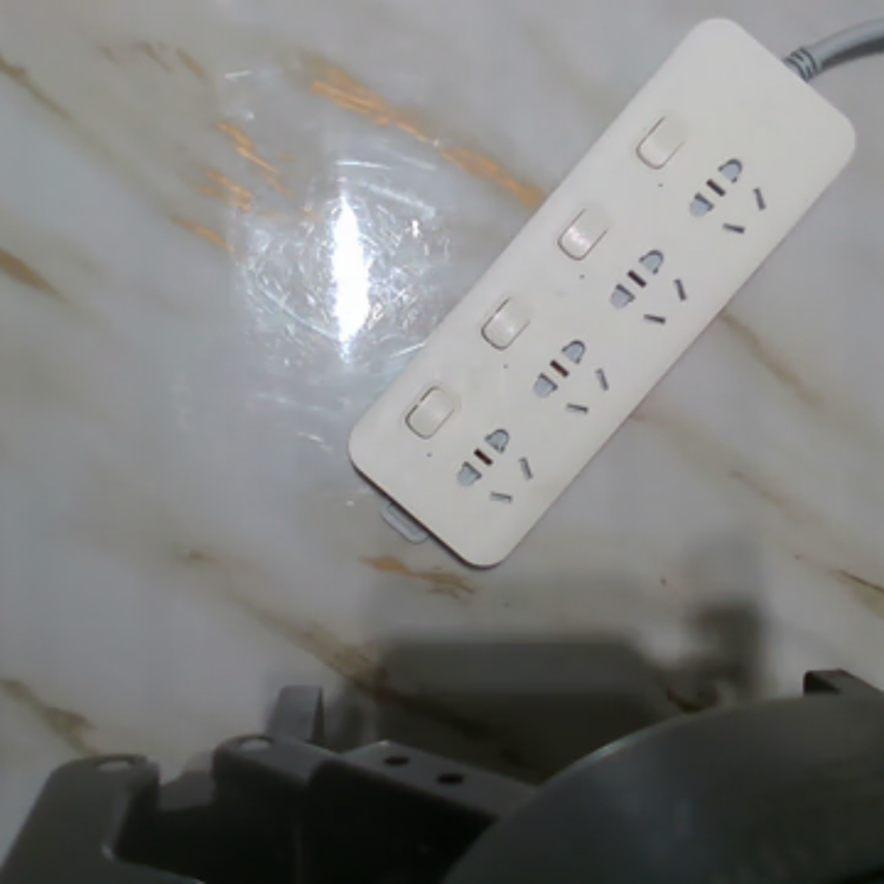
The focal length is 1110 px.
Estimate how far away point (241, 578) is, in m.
0.43
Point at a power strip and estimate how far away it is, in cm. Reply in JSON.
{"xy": [693, 185], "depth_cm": 39.6}
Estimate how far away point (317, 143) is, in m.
0.42
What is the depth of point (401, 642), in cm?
42.7
